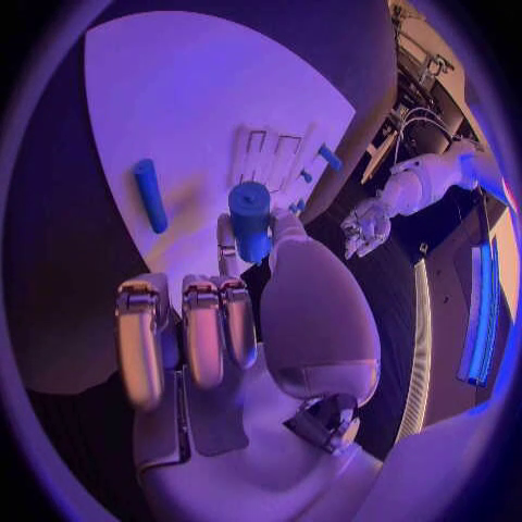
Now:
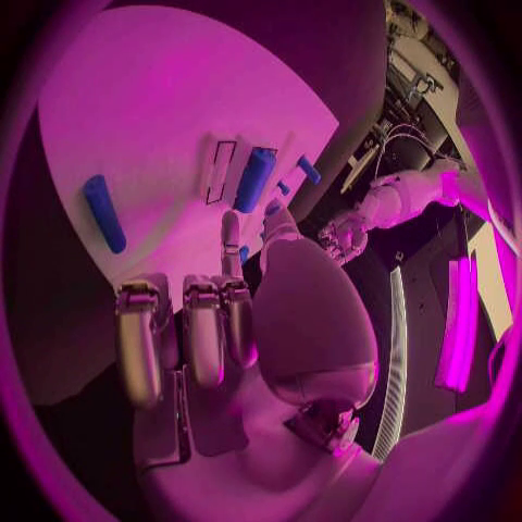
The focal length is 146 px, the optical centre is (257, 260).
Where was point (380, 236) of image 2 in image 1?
[403, 225]
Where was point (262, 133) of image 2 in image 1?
[286, 124]
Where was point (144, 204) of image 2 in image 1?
[185, 189]
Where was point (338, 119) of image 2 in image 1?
[355, 107]
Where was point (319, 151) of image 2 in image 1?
[338, 139]
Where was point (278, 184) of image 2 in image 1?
[301, 172]
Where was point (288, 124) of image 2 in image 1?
[309, 115]
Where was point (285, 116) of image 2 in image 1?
[305, 108]
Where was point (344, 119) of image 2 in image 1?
[360, 107]
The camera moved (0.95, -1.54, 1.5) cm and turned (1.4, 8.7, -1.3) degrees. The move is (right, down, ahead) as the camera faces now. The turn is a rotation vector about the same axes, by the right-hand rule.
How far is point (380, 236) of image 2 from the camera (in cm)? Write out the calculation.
Same point in image 1: (403, 225)
Lens distortion: too large to triangulate
Estimated depth: about 195.7 cm
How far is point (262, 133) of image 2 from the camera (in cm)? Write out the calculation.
Same point in image 1: (286, 124)
Lens distortion: too large to triangulate
Estimated depth: about 13.4 cm
